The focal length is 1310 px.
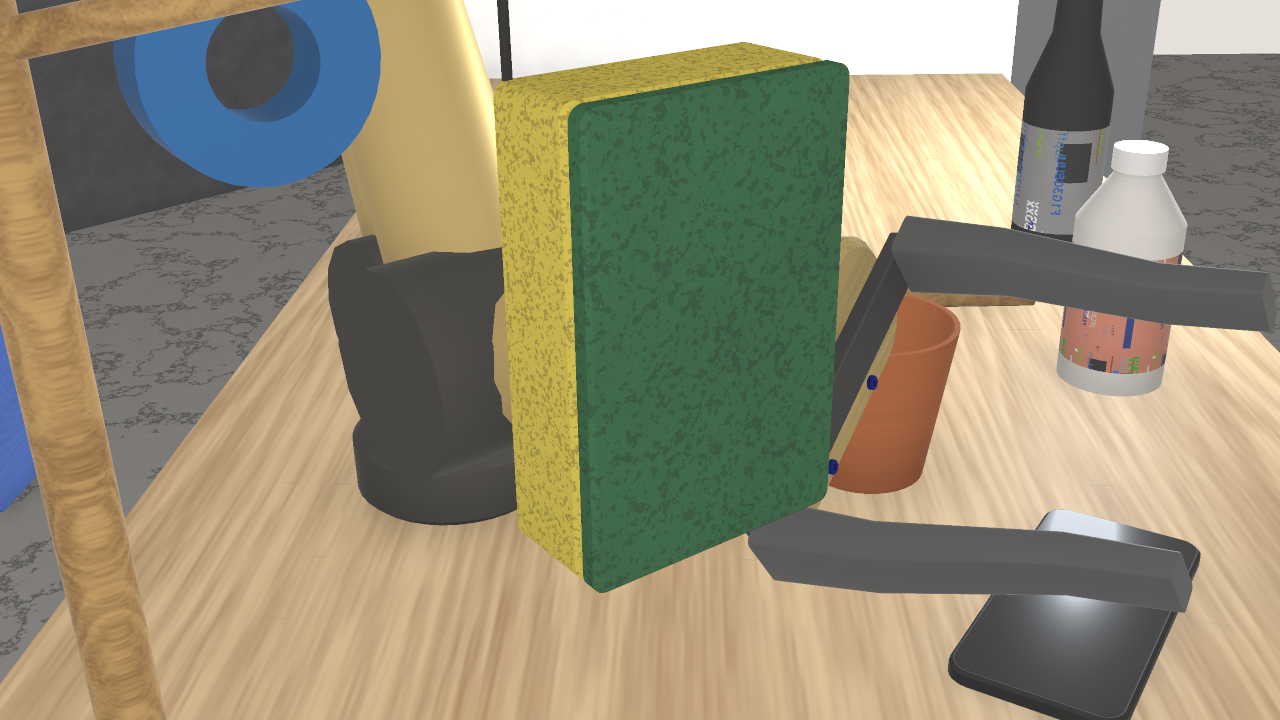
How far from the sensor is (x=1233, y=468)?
2.314 feet

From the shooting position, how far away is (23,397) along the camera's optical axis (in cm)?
28.5

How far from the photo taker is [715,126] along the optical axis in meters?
0.258

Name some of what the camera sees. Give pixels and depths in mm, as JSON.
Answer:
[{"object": "bottle", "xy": [1135, 230], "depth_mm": 746}]

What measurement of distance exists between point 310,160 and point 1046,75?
26.28 inches

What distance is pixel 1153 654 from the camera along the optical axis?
1.800 feet

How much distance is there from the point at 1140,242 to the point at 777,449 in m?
0.521

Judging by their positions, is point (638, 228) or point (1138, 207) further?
point (1138, 207)

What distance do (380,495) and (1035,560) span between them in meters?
0.413

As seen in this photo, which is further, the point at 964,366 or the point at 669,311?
the point at 964,366

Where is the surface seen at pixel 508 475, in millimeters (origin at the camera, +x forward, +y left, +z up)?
(663, 67, -59)

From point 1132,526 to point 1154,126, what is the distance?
12.460 feet

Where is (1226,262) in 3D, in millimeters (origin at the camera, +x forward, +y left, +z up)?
(2994, -1343, 223)

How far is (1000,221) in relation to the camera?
1088 mm

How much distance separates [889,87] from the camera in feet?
5.057

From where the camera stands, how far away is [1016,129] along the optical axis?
4.451ft

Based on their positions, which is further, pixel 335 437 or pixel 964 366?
pixel 964 366

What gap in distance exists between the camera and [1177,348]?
84.9cm
